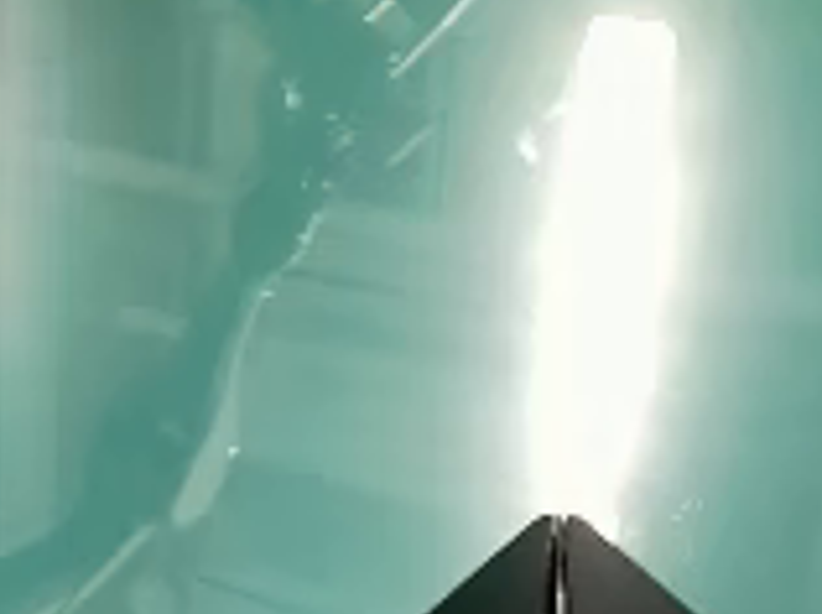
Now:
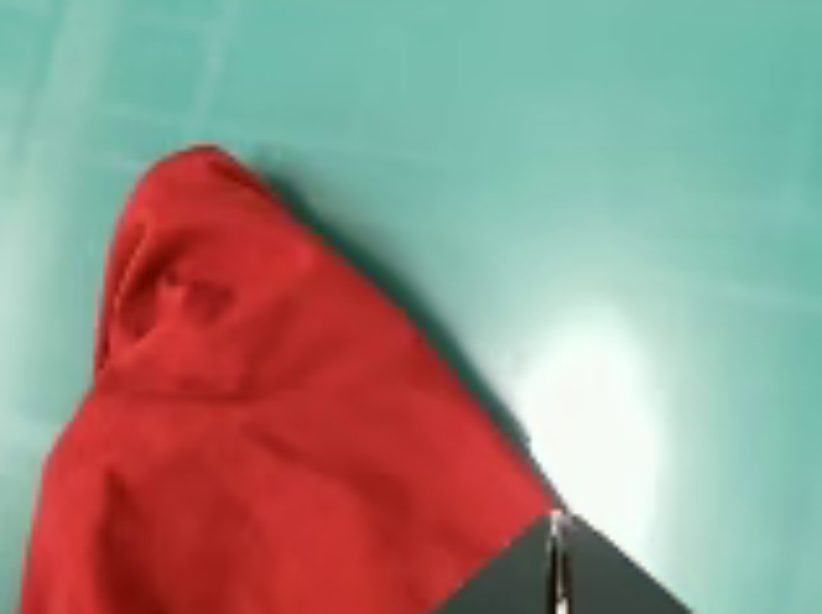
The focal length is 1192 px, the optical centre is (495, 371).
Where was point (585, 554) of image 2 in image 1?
on the gripper
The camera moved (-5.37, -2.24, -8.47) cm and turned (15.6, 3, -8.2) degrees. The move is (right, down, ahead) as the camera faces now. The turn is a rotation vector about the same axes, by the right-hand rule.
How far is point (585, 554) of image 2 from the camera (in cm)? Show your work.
Same point in image 1: it moves with the camera, so can't triangulate
Depth ≈ 15.3 cm
